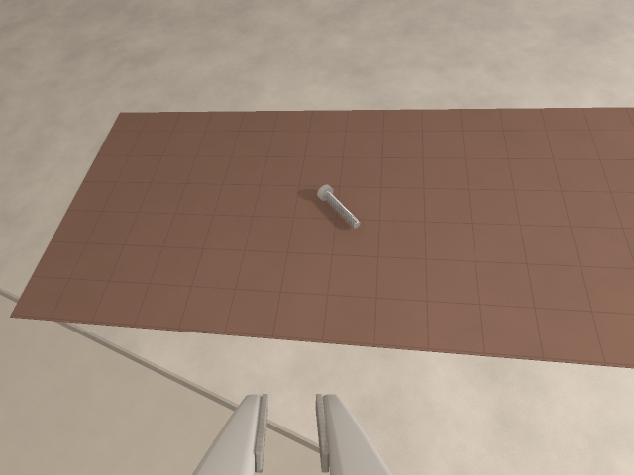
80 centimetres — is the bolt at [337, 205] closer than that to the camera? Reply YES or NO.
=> YES
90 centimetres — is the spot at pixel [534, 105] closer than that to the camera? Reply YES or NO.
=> YES
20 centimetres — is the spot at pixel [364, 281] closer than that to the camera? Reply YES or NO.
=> NO
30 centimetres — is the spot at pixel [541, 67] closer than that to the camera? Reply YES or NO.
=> NO
